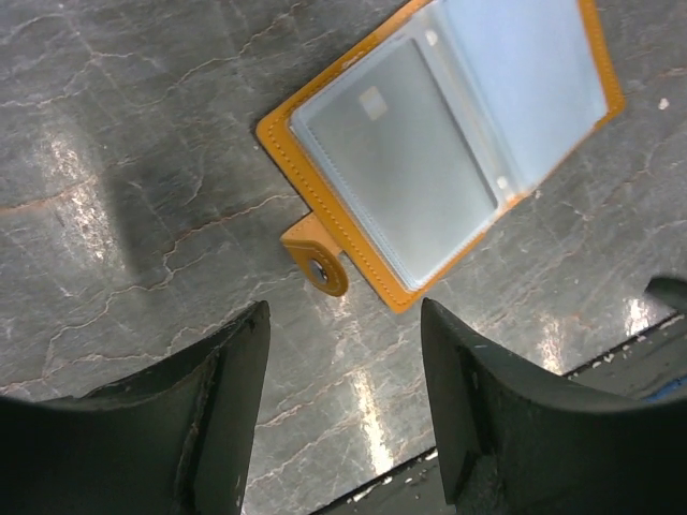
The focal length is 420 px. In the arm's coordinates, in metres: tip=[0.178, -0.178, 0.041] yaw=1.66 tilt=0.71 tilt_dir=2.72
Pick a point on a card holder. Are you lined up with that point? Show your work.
Card holder: pixel (433, 128)
Going straight down, the gripper lands at: (314, 286)
Offset right in the image ≈ 0.049 m
Offset up in the image ≈ 0.065 m
Image right, in the arm's axes = (cos(yaw), sin(yaw)) = (cos(1.66), sin(1.66)) = (-0.089, 0.996)
Image up, in the arm's axes = (-sin(yaw), cos(yaw)) = (-0.996, -0.089)
Move = offset right × image right + offset up × image up = 0.049 × (-0.089, 0.996) + 0.065 × (-0.996, -0.089) = (-0.069, 0.043) m
New position = tip + move = (0.178, -0.178) + (-0.069, 0.043) = (0.109, -0.135) m
Distance to move = √((-0.069)² + 0.043²) = 0.081 m
Lined up (within 0.02 m)? 0.081 ≥ 0.02, so no
